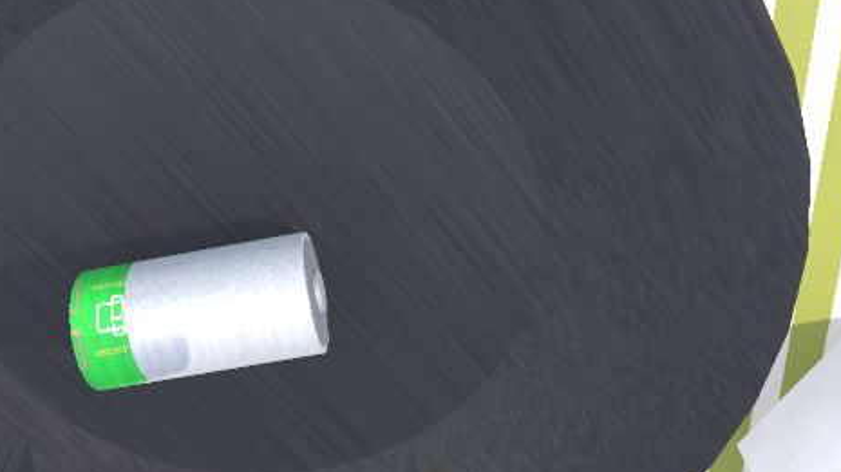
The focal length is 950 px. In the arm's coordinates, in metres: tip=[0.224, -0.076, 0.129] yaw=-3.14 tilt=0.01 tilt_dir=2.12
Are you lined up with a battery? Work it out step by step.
Battery: pixel (199, 311)
Spot straight below the gripper: (239, 310)
Offset right in the image ≈ -0.008 m
Offset up in the image ≈ -0.001 m
Image right, in the arm's axes = (cos(yaw), sin(yaw)) = (cos(-3.14), sin(-3.14)) = (-1.000, -0.002)
Image up, in the arm's axes = (-sin(yaw), cos(yaw)) = (0.002, -1.000)
Move = offset right · image right + offset up · image up = -0.008 · (-1.000, -0.002) + (-0.001) · (0.002, -1.000) = (0.008, 0.001) m
Goal = tip + move = (0.224, -0.076) + (0.008, 0.001) = (0.232, -0.075) m
Length of the move = √(0.008² + 0.001²) = 0.008 m
Lined up (within 0.02 m)? 0.008 < 0.02, so yes
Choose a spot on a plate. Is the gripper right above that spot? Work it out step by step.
Plate: pixel (246, 71)
Spot straight below the gripper: (239, 310)
Offset right in the image ≈ 0.001 m
Offset up in the image ≈ 0.042 m
Image right, in the arm's axes = (cos(yaw), sin(yaw)) = (cos(-3.14), sin(-3.14)) = (-1.000, -0.002)
Image up, in the arm's axes = (-sin(yaw), cos(yaw)) = (0.002, -1.000)
Move = offset right · image right + offset up · image up = 0.001 · (-1.000, -0.002) + 0.042 · (0.002, -1.000) = (-0.001, -0.042) m
Goal = tip + move = (0.224, -0.076) + (-0.001, -0.042) = (0.223, -0.118) m
Length of the move = √((-0.001)² + (-0.042)²) = 0.042 m
Lined up (within 0.02 m)? 0.042 ≥ 0.02, so no
